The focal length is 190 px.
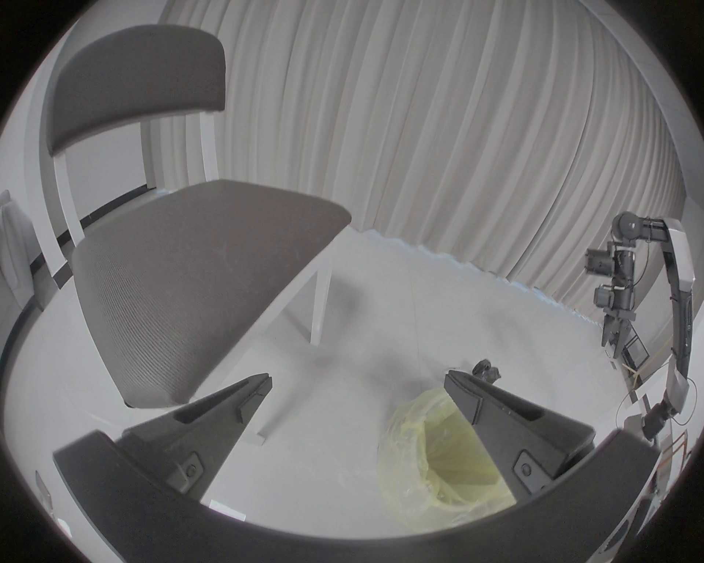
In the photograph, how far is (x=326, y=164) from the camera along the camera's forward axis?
3.642 ft

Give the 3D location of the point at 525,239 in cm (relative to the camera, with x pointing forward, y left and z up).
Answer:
(106.5, -126.5, 31.5)

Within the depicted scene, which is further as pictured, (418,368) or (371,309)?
(371,309)

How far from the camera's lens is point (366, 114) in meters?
0.87

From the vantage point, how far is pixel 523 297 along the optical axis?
4.046 ft

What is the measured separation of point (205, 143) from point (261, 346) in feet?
2.03

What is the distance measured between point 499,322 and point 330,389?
3.358 feet

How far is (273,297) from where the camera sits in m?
0.19

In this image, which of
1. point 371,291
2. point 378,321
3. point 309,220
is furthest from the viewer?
point 371,291

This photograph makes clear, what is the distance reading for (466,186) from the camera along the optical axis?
0.98 m

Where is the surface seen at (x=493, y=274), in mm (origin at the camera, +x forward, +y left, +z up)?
(1377, -1194, 67)

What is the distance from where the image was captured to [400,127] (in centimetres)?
90.7

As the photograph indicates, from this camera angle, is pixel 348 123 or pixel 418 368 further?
pixel 348 123

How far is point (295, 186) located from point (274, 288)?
1283 millimetres

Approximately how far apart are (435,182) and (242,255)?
3.847 ft

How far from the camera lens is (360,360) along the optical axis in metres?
0.62

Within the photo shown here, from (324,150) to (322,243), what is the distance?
42.87 inches

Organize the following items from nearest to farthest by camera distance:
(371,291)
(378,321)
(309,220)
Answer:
(309,220) < (378,321) < (371,291)

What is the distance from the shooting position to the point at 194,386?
0.353 ft

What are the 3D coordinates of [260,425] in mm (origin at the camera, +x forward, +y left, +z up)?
(404, 243, -381)

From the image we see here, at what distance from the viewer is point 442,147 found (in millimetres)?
900

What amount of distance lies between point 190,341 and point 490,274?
1.79 metres
